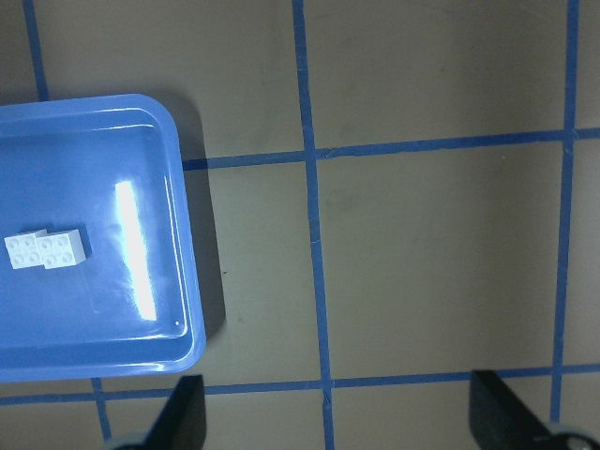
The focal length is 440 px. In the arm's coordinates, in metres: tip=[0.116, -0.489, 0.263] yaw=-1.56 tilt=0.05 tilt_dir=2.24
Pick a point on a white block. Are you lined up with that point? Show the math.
White block: at (22, 246)
Where the gripper would land: (325, 245)
Error right in the image ≈ -0.290 m
Error up in the image ≈ 0.008 m
Image right, in the arm's axes = (cos(yaw), sin(yaw)) = (cos(-1.56), sin(-1.56)) = (0.011, -1.000)
Image up, in the arm's axes = (-sin(yaw), cos(yaw)) = (1.000, 0.011)
Move = error right × image right + error up × image up = -0.290 × (0.011, -1.000) + 0.008 × (1.000, 0.011) = (0.005, 0.290) m
Target = tip + move = (0.116, -0.489) + (0.005, 0.290) = (0.121, -0.199) m
Length of the move = √(0.005² + 0.290²) = 0.290 m
Lined up (within 0.02 m)? 0.290 ≥ 0.02, so no
